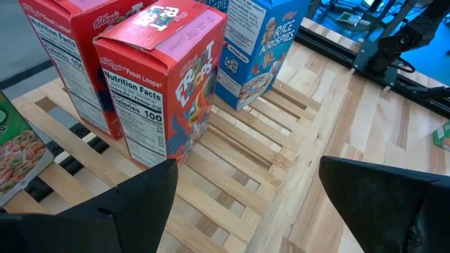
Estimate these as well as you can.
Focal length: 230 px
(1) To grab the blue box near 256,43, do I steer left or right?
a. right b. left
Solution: a
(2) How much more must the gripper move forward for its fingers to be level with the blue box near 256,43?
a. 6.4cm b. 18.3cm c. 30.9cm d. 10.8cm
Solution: d
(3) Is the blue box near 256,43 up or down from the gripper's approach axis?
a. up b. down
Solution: a
